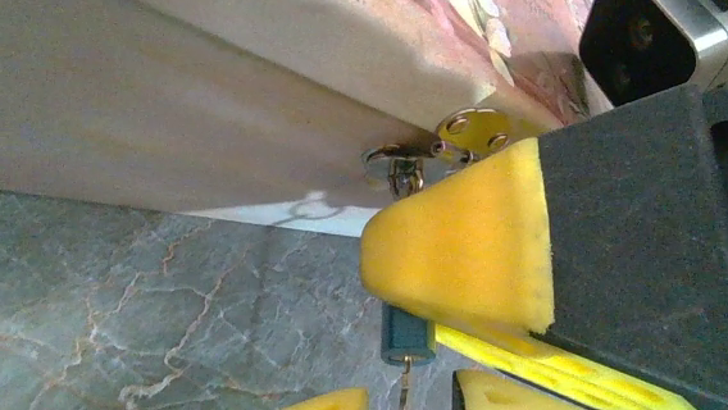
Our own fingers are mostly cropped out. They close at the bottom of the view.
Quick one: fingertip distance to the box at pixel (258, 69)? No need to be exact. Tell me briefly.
approx 6 centimeters
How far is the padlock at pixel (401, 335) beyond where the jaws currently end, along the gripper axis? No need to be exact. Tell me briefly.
The padlock at pixel (401, 335) is 1 centimeter ahead.
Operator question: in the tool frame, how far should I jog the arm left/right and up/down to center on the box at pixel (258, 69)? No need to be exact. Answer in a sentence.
It's 3 centimeters left and 6 centimeters up in the gripper's frame.
